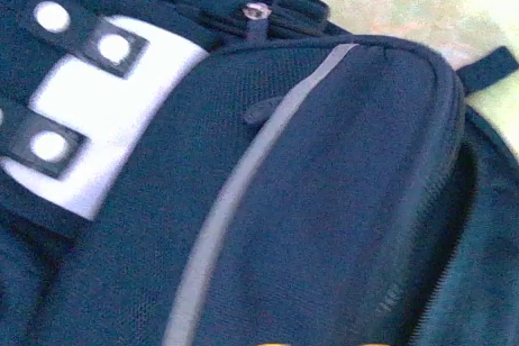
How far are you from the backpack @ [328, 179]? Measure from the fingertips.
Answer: about 41 millimetres
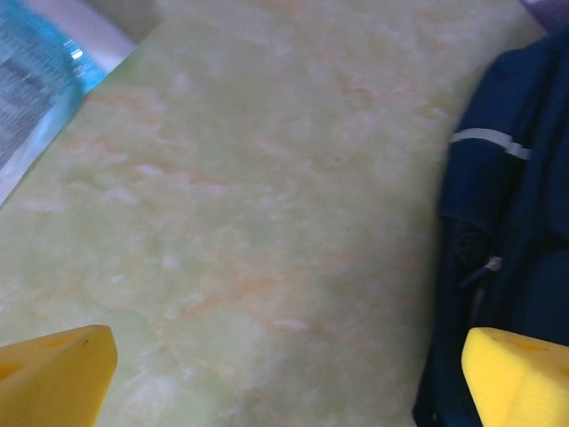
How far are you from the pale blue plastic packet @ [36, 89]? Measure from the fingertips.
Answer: about 219 millimetres
